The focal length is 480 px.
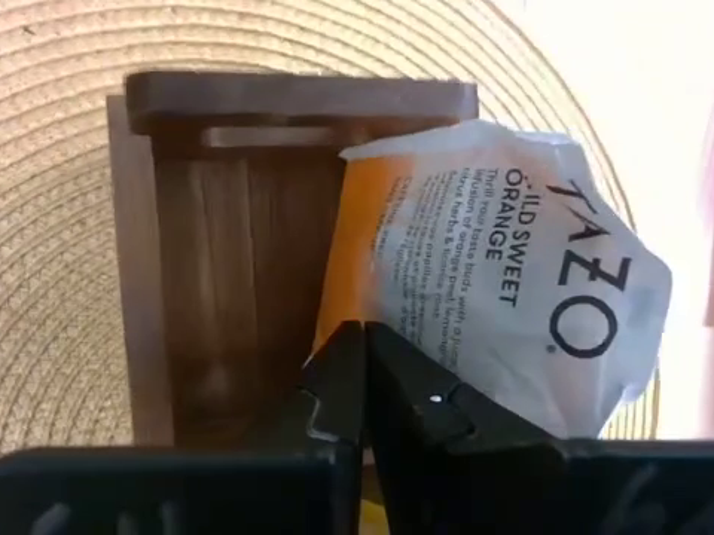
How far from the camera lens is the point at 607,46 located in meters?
0.198

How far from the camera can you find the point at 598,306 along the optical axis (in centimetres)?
9.1

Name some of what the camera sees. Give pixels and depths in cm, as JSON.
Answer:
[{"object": "orange Tazo sachet", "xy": [493, 283], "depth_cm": 9.7}]

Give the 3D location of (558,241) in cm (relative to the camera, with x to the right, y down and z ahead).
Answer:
(3.8, -0.5, 9.5)

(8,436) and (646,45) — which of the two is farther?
(646,45)

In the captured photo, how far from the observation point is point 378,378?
8.5cm

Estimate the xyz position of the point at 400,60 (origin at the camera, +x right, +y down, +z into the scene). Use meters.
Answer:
(0.015, -0.070, 0.164)

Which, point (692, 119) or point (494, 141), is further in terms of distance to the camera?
point (692, 119)

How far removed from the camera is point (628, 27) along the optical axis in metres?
0.201

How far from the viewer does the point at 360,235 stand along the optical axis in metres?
0.111

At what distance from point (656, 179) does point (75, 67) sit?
22.3cm

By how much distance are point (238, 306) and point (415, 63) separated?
4.10 inches

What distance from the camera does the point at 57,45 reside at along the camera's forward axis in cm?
12.6

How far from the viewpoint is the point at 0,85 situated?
12.1 centimetres

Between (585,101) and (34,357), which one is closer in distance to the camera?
(34,357)

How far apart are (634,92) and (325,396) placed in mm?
201

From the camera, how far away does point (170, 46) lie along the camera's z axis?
13.7 centimetres

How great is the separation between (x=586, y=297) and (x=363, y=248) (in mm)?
46
